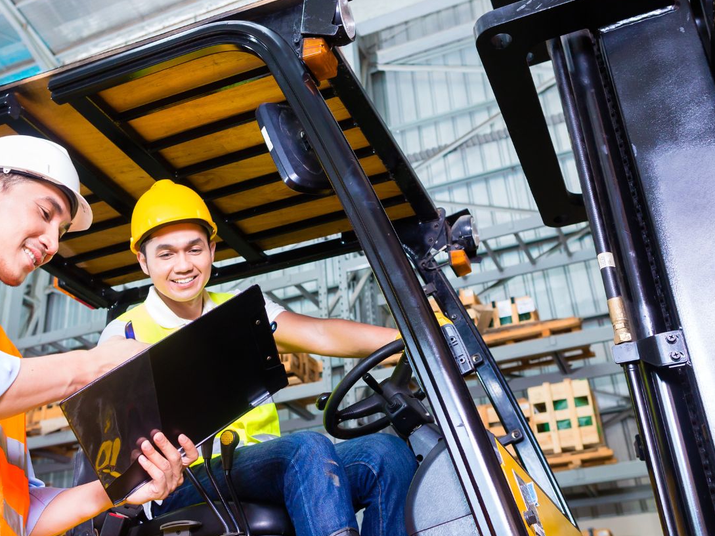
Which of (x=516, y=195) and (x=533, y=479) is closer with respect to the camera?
(x=533, y=479)

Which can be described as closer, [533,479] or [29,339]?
[533,479]

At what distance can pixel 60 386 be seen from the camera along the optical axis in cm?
205

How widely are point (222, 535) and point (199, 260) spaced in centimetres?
107

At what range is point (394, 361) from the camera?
9.03 meters

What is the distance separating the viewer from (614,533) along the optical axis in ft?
36.9

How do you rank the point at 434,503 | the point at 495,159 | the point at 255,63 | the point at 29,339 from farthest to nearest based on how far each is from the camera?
the point at 495,159 > the point at 29,339 > the point at 255,63 > the point at 434,503

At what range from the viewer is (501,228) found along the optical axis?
10463 millimetres

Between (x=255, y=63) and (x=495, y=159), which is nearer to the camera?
(x=255, y=63)

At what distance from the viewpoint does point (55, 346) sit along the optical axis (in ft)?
44.9

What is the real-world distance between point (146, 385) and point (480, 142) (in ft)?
43.1

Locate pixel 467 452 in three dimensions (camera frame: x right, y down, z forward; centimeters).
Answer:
(25, 41, 190)

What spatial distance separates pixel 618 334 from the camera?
2.04 meters

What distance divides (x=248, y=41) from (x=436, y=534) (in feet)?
4.79

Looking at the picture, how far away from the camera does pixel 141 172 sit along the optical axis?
3136mm

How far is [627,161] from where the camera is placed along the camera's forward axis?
7.53 feet

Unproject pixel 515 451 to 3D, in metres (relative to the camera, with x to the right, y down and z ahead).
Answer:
(0.49, 0.56, 2.63)

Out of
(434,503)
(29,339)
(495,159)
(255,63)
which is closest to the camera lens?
(434,503)

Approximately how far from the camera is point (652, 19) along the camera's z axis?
7.63ft

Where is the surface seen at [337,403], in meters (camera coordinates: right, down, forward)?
(-0.07, 0.46, 2.91)

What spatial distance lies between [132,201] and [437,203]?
10312mm

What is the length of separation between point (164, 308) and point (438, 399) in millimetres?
1562

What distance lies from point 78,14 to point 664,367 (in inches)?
533
